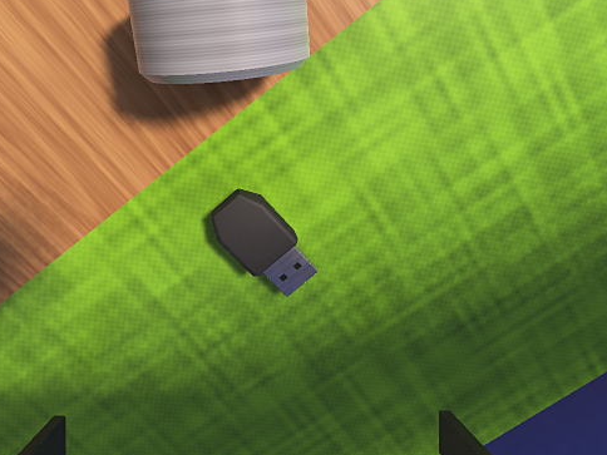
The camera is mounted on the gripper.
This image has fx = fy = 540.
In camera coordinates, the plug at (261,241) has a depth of 5.8 inches.
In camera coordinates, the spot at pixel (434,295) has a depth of 6.9 inches.
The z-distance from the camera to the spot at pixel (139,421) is 6.9 inches.
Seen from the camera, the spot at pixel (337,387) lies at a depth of 7.2 inches.
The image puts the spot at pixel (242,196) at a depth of 5.7 inches.
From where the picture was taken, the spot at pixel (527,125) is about 6.3 inches away.
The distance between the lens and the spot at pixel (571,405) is 10.4 inches.
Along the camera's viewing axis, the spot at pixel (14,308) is 6.0 inches out.
